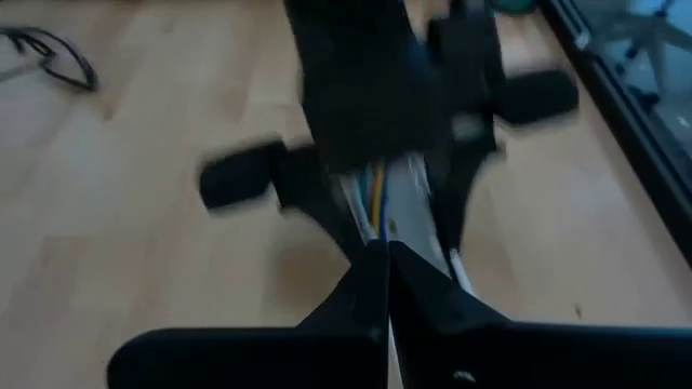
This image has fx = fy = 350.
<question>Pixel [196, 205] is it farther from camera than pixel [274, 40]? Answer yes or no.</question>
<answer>no</answer>
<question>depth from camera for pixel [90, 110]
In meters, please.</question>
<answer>0.350m</answer>
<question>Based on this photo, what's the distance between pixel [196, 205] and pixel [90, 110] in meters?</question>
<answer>0.178m</answer>
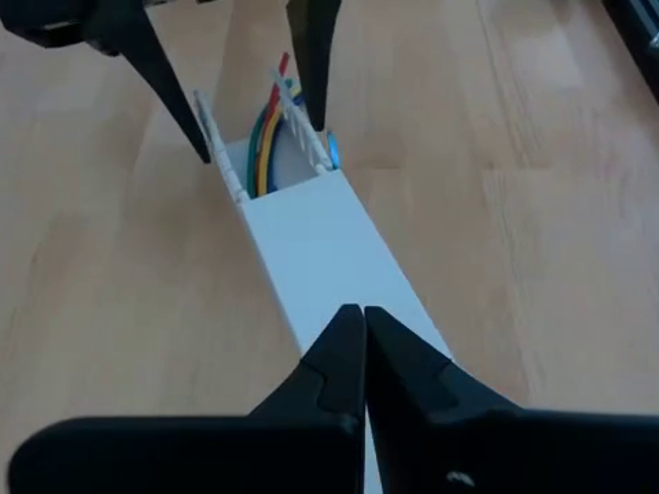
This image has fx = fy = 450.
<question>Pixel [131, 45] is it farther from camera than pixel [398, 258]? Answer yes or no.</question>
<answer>no</answer>
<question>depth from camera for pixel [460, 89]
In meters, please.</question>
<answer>0.316m</answer>
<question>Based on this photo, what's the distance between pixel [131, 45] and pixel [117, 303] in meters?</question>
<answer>0.128m</answer>
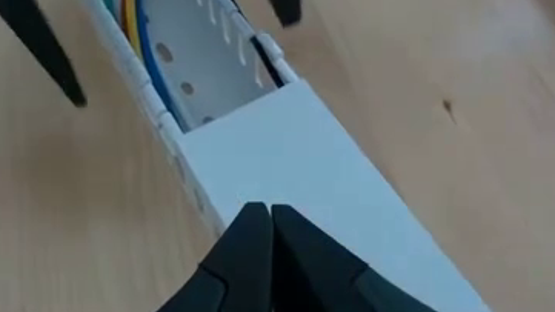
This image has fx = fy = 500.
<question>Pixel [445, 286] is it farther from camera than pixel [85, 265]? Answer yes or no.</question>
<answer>no</answer>
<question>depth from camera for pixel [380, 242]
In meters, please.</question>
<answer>0.149m</answer>
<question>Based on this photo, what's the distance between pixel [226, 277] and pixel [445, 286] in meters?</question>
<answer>0.090m</answer>
